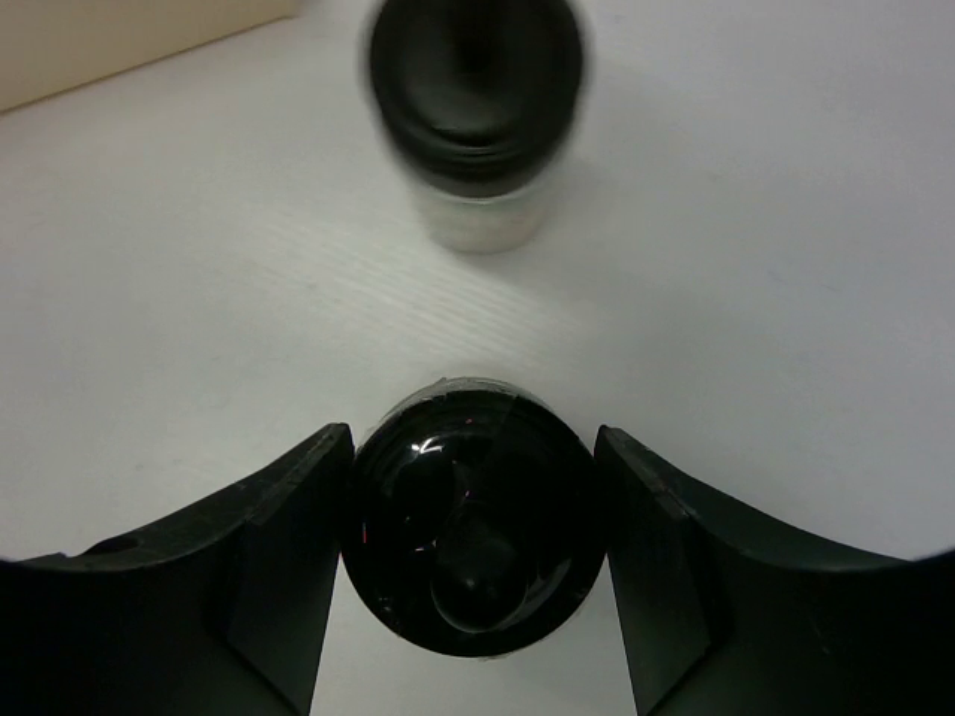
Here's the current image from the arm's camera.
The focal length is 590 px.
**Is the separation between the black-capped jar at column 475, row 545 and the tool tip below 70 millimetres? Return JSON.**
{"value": true}

